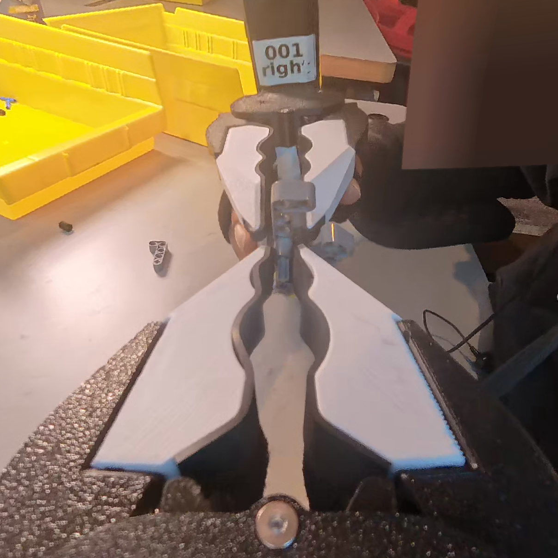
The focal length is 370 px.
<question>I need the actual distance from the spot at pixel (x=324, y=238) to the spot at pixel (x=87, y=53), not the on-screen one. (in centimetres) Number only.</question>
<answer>42.5</answer>
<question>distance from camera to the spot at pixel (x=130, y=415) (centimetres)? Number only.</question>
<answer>7.2</answer>
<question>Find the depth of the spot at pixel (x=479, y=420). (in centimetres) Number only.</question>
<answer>7.0</answer>
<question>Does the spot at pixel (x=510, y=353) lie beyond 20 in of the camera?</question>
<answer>No.</answer>
